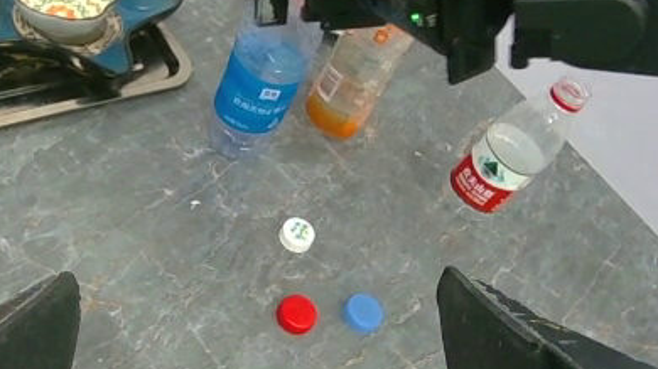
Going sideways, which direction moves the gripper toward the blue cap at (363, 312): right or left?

right

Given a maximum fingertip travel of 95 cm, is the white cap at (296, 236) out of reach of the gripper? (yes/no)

No

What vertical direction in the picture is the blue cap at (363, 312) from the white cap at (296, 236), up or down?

down

